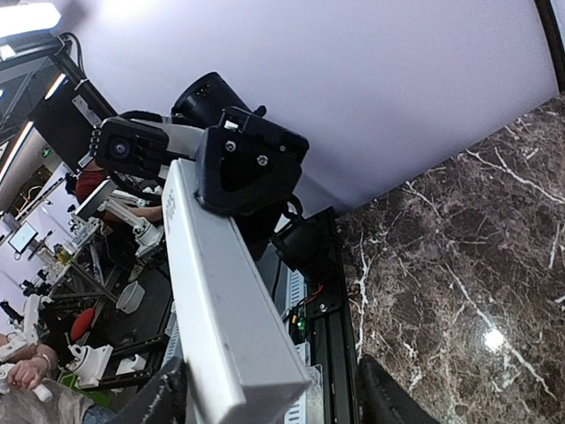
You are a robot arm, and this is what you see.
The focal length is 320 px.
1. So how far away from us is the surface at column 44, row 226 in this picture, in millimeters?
It's roughly 2841 mm from the lens.
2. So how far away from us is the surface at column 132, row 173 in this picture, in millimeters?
It's roughly 198 mm from the lens.
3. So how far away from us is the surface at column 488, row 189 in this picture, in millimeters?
It's roughly 507 mm from the lens.
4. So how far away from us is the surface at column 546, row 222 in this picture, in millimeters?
It's roughly 381 mm from the lens.
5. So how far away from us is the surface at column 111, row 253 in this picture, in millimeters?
It's roughly 3215 mm from the lens.
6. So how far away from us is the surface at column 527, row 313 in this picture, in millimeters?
It's roughly 316 mm from the lens.
